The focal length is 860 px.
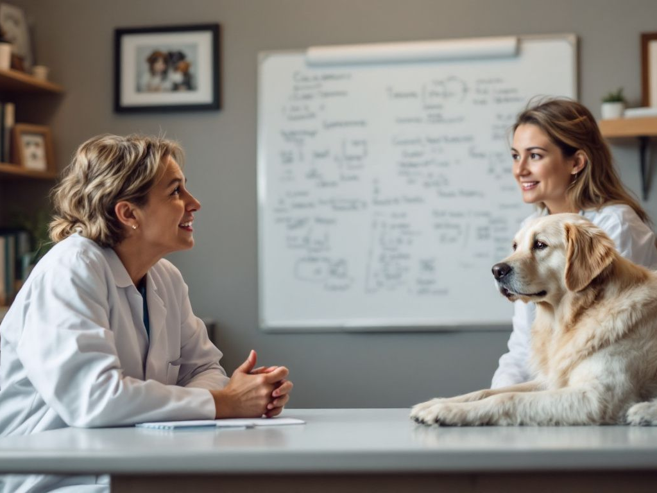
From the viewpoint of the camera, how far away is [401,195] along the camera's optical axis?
409cm

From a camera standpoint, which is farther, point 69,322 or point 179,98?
point 179,98

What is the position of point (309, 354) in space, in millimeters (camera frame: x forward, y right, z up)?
(4146, -90, -515)

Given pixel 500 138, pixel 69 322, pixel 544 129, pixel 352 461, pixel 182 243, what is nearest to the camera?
pixel 352 461

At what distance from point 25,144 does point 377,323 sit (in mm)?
1896

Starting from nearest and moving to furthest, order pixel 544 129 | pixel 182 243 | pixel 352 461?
pixel 352 461 → pixel 182 243 → pixel 544 129

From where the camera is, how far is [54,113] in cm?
445

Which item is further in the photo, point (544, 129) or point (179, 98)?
point (179, 98)

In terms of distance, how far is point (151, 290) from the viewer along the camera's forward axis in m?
1.91

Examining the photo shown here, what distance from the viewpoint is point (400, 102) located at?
410 centimetres

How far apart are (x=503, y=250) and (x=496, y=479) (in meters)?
2.94

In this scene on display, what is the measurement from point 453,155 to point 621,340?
2705 mm

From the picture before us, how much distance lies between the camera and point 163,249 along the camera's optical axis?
6.29 ft

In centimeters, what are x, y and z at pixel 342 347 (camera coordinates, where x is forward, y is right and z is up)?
(412, 7, -48)

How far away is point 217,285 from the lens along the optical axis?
427 centimetres

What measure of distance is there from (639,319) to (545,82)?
8.91ft

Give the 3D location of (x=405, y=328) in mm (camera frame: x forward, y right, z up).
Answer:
(4041, 360, -387)

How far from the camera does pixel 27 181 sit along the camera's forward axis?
4471 mm

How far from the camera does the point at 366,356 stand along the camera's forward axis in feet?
13.5

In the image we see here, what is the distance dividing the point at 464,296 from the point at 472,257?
187mm

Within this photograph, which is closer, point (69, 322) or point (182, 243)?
point (69, 322)

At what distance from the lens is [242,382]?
1.62 m

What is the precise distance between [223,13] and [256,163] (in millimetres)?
767
